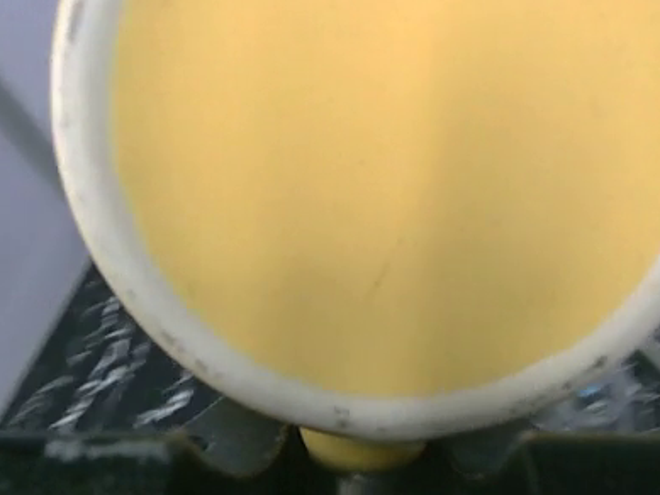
Q1. distance camera the surface at column 314, row 129
Report lengths in meters. Just the number.
A1. 0.063

Q2. distance camera the surface at column 43, row 244
Report lengths in meters. Just the number.
A2. 0.995

Q3. distance camera the surface at column 306, row 321
Report lengths in meters. Just the number.
A3. 0.067

Q4. distance camera the surface at column 87, row 277
Report lengths in meters. Just the number.
A4. 0.988

